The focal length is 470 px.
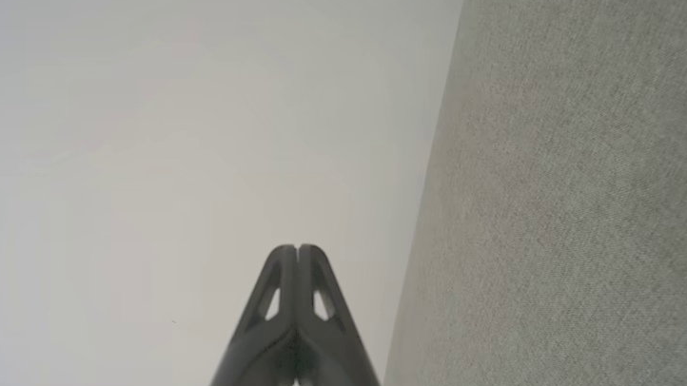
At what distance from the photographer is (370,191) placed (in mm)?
696

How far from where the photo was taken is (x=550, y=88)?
8.97 inches

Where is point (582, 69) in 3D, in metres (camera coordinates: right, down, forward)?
(0.100, -0.052, 0.205)

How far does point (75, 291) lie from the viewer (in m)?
0.69

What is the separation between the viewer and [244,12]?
0.54 metres

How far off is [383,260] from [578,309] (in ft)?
1.87

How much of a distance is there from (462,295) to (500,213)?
0.08 m

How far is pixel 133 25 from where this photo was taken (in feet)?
1.73

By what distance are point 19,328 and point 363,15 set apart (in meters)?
0.71

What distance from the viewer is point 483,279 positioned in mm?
293

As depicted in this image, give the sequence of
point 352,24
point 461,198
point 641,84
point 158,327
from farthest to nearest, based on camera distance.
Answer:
1. point 158,327
2. point 352,24
3. point 461,198
4. point 641,84

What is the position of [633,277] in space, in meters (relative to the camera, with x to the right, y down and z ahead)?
(0.103, 0.030, 0.178)

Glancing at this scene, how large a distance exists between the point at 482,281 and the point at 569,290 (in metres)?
0.09

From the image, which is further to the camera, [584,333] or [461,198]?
[461,198]

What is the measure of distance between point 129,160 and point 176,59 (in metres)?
0.16

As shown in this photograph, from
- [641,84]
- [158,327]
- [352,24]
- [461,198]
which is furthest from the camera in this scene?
[158,327]

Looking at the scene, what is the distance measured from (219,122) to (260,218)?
0.16m

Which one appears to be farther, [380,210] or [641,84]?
[380,210]

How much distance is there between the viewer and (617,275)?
0.607 feet

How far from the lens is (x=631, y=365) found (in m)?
0.18

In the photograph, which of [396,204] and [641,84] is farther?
[396,204]

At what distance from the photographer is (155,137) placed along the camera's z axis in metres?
0.60

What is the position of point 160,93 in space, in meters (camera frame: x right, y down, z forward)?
(-0.235, -0.128, 0.576)
